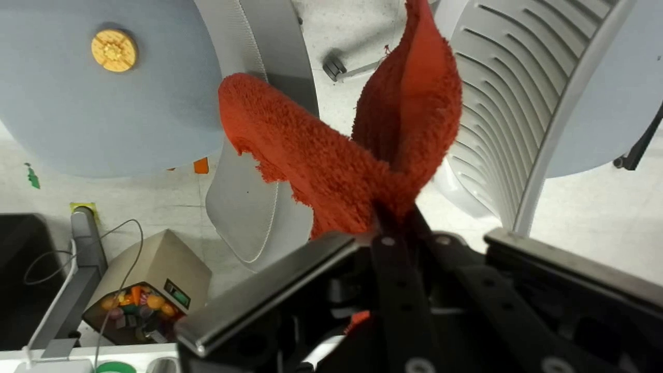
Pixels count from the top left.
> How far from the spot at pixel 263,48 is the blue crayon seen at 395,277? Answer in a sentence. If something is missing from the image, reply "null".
null
